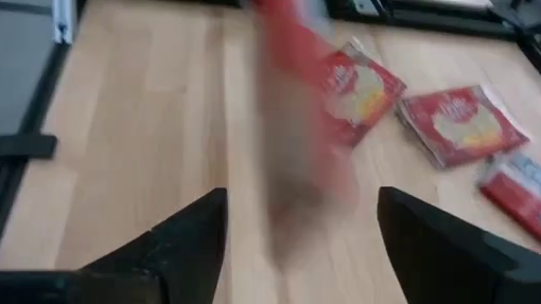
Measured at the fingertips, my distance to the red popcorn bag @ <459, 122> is 40.6 centimeters.
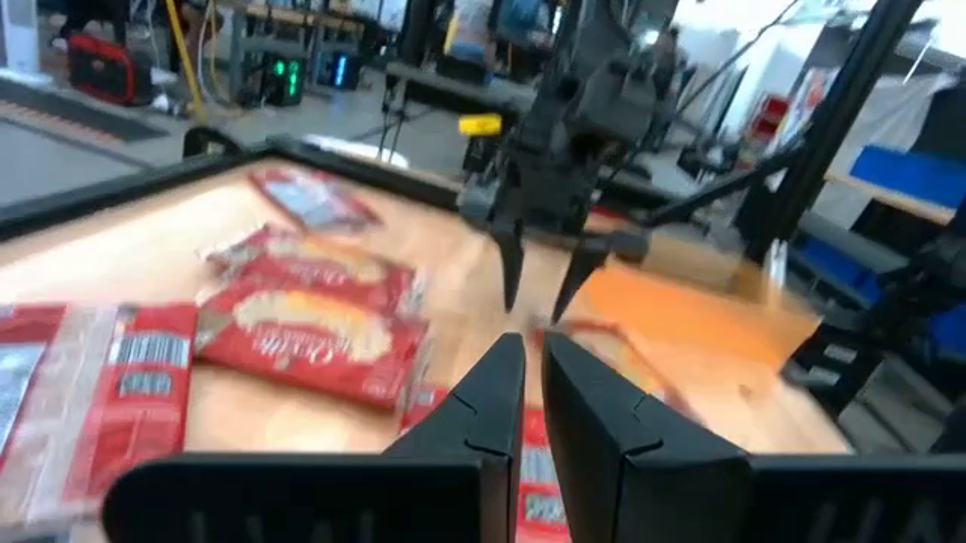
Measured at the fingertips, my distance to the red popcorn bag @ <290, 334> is 28.0 centimeters.
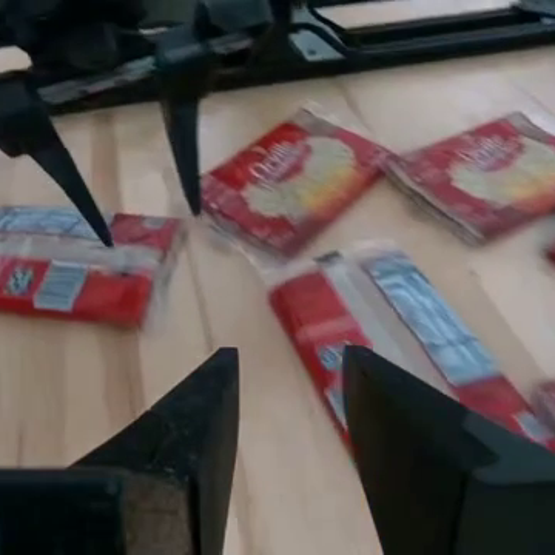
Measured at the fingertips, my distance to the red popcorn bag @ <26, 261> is 28.6 centimeters.
